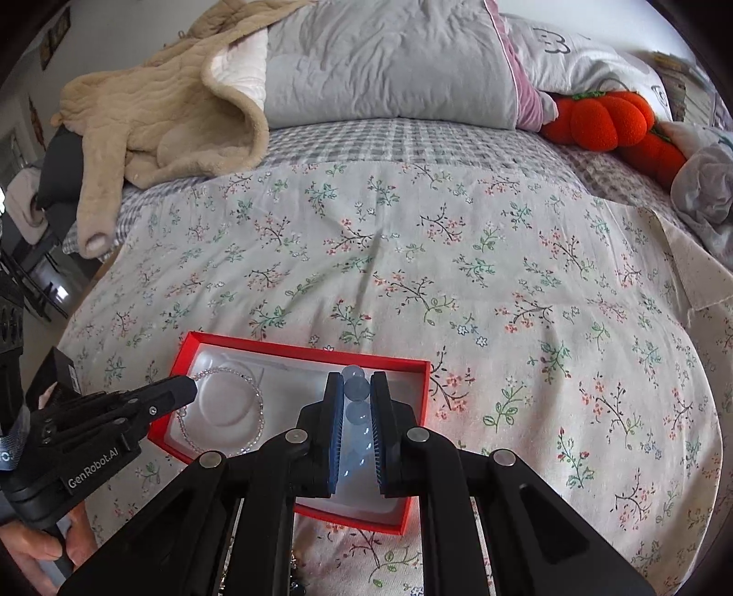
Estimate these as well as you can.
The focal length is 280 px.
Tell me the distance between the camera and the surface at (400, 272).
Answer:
about 277 mm
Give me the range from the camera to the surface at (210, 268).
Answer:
about 329 mm
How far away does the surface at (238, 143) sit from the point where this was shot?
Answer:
about 438 mm
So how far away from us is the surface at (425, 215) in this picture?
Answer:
about 321 mm
